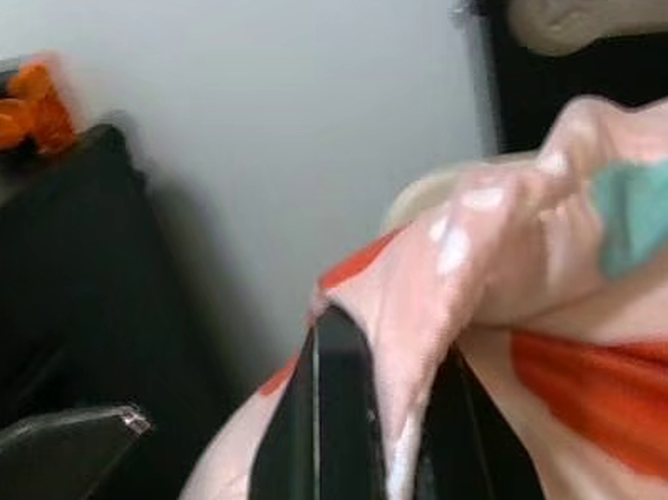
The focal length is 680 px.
For this image, determine the depth of the spot at <489, 19>. I need it in cm.
Answer: around 49.9 centimetres
I'd like the distance from the camera to the spot at <570, 377>. I need it in cm.
Answer: around 10.6 centimetres
Relative to the camera, is the spot at <221, 226> farther off than the spot at <541, 402>?
Answer: yes
Am I right that the spot at <248, 236> is closer to the camera than the spot at <422, 315>, or not?
Answer: no
Say the depth of the spot at <34, 109>. I need it in cm.
Answer: around 66.5 centimetres
I need the actual distance from the spot at <248, 236> to the spot at <221, 226>, not the on-screen one. I need it in cm.
Answer: around 3.6 centimetres
Based on this photo, what's the distance between the spot at <422, 315> and the spot at <541, 402>? I need it in cm.
Answer: around 3.5 centimetres
